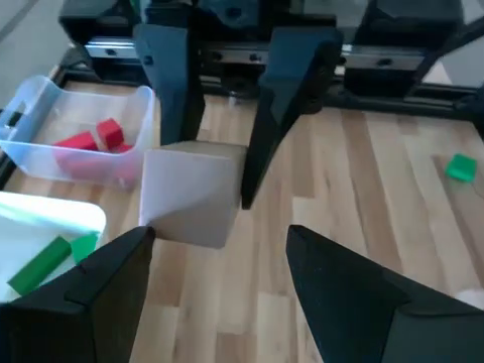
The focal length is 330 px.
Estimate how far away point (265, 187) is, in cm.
46.8
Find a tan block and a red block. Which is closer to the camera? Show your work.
Tan block: at (191, 183), depth ~ 10.9 cm
Red block: at (108, 127), depth ~ 48.6 cm
Compare the depths: 10.9 < 48.6
Closer to the camera: tan block
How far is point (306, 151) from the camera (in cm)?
50.9
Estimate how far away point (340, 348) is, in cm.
7.7
